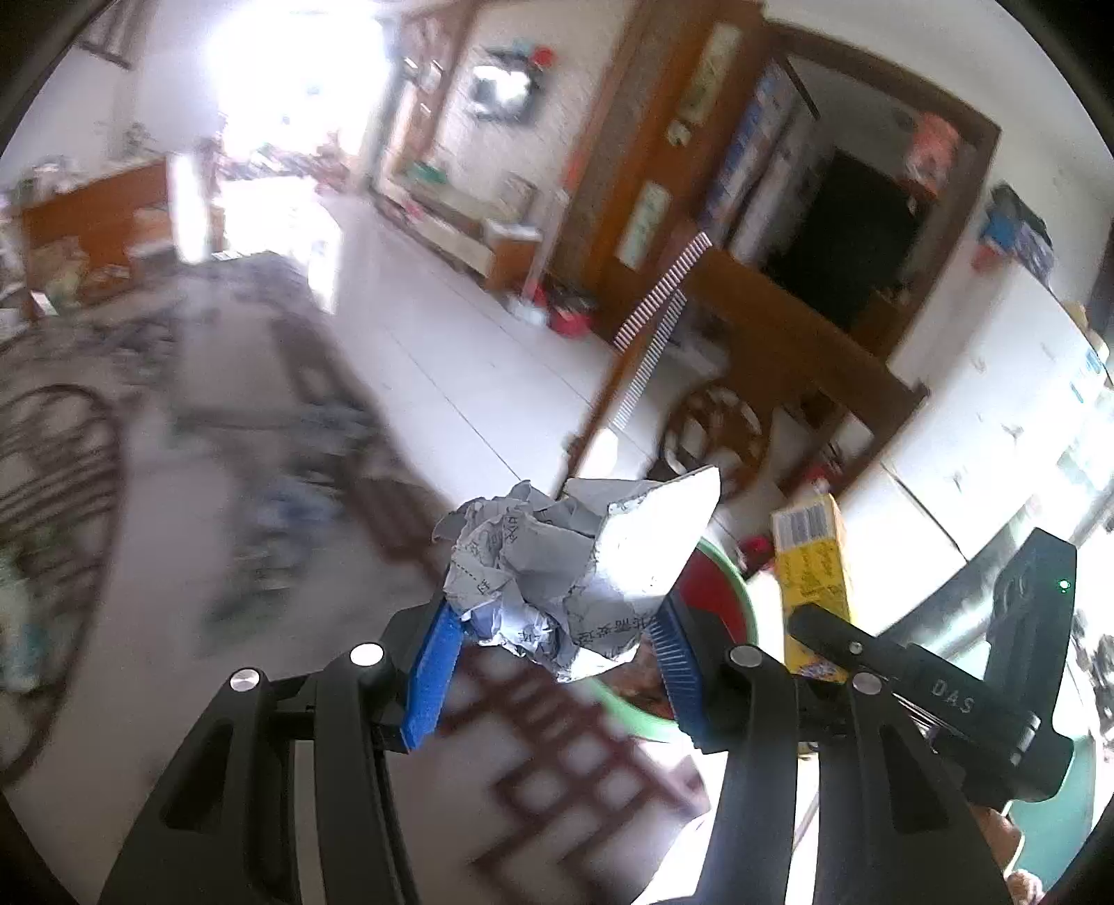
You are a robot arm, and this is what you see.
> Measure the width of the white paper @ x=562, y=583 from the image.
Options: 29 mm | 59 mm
59 mm
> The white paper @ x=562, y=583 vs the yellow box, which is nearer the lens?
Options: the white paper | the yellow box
the white paper
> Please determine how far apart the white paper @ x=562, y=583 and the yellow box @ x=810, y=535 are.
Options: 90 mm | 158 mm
158 mm
